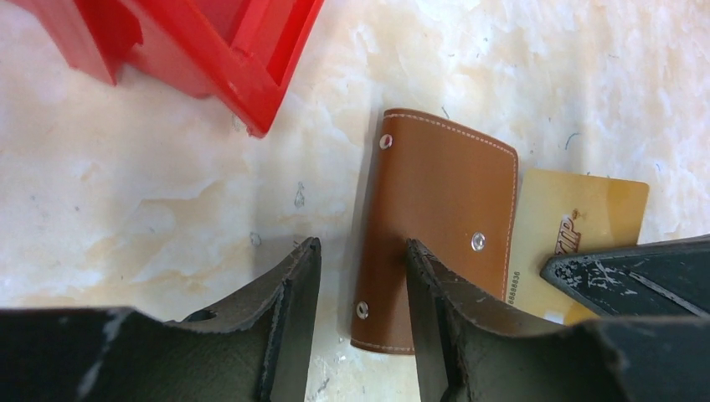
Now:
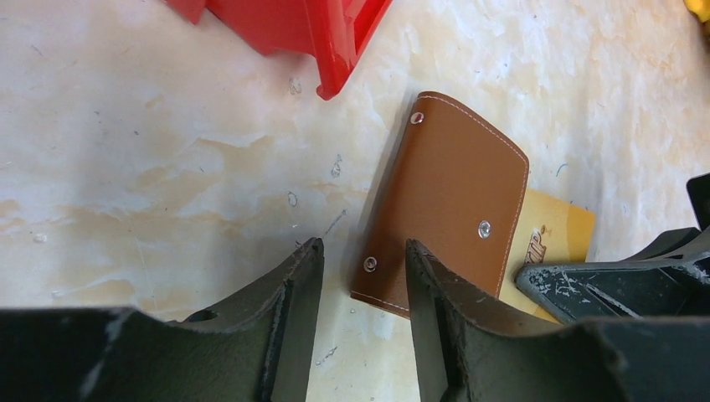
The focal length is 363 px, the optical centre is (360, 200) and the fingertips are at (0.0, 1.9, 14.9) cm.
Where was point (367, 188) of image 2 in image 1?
[339, 210]
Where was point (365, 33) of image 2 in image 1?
[290, 53]
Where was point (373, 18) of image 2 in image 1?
[298, 34]
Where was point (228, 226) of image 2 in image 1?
[190, 281]
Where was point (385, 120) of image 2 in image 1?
[348, 134]
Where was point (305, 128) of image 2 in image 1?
[257, 164]
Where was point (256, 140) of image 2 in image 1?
[205, 188]
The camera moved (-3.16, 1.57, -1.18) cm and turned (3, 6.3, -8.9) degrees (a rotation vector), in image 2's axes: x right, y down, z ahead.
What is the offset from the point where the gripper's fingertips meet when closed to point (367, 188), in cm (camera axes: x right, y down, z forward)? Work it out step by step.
Same point in image 1: (339, 210)
Lens distortion: small
Without the rotation = (339, 210) rotated by (-3, -6.3, 8.9) degrees = (296, 223)
Parallax in x = 296 - 367 = -71 px
Pixels from centre = 296 - 360 = -64 px
Depth = (focal length * move right - pixels from centre * move ahead) / parallax = (363 * (-3.16) - (-64) * (-1.18)) / (-71) = (-1147.08 - 75.52) / (-71) = -1222.6 / (-71) = 17.2 cm
Right of the camera = (x - centre x) * depth / focal length = (367 - 360) * 17.2 / 363 = 0.3 cm
Down from the camera = (y - centre y) * depth / focal length = (188 - 200) * 17.2 / 363 = -0.6 cm
From the fingertips = (right, down, depth) - fingertips = (0.3, -0.6, 17.2) - (0.0, 1.9, 14.9) = (0.3, -2.5, 2.3) cm
If I closed now, would that point be between the fingertips? no
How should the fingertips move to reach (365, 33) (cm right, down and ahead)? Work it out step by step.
Same point in image 1: (290, 53)
Lens distortion: small
Without the rotation = (290, 53) rotated by (-3, -6.3, 8.9) degrees = (272, 59)
Parallax in x = 272 - 365 = -93 px
Pixels from centre = 272 - 360 = -88 px
Depth = (focal length * move right - pixels from centre * move ahead) / parallax = (363 * (-3.16) - (-88) * (-1.18)) / (-93) = (-1147.08 - 103.84) / (-93) = -1250.92 / (-93) = 13.5 cm
Right of the camera = (x - centre x) * depth / focal length = (365 - 360) * 13.5 / 363 = 0.2 cm
Down from the camera = (y - centre y) * depth / focal length = (33 - 200) * 13.5 / 363 = -6.2 cm
From the fingertips = (right, down, depth) - fingertips = (0.2, -6.2, 13.5) - (0.0, 1.9, 14.9) = (0.2, -8.1, -1.4) cm
If I closed now, would that point be between the fingertips? no
